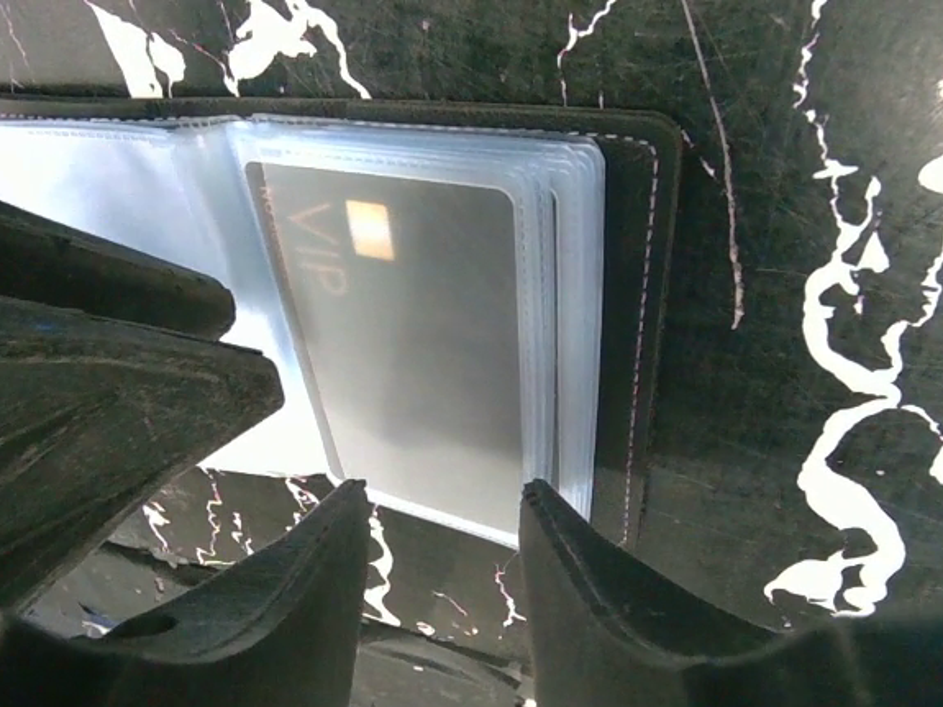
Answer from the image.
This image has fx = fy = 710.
Operator: Could you estimate how far the black credit card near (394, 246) is from the fingertips of the gripper? No need to be exact.
Robot: 5 cm
